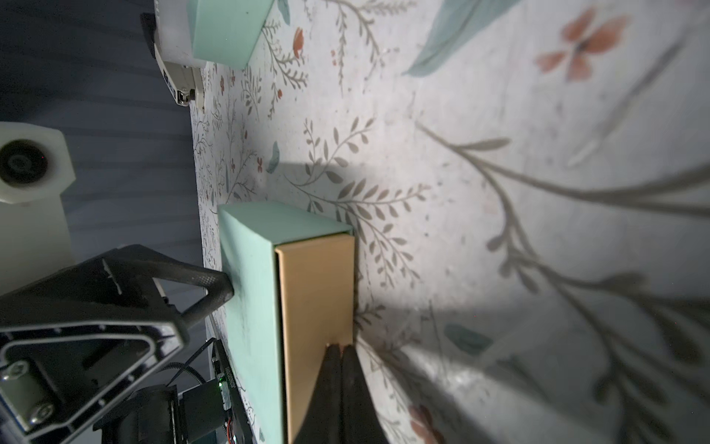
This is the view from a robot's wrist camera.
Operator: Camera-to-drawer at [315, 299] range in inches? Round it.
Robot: 4
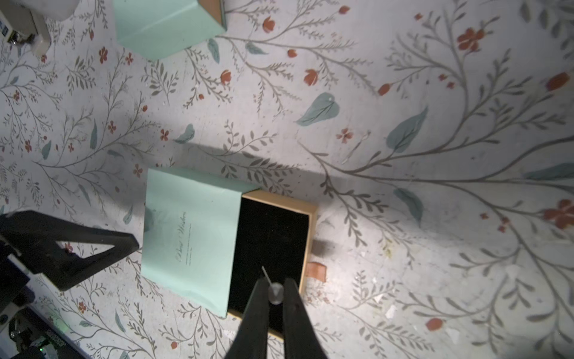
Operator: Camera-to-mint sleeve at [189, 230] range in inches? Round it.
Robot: 6
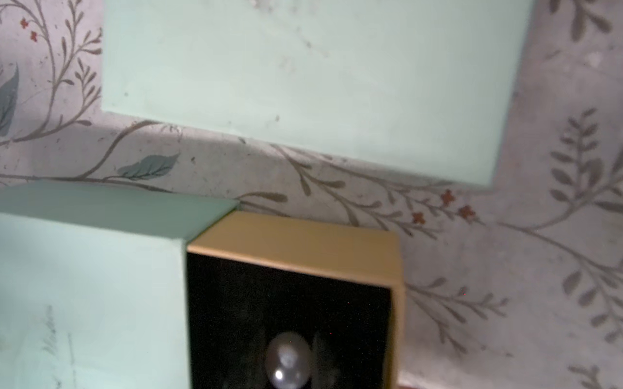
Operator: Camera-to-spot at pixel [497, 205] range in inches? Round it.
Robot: 4
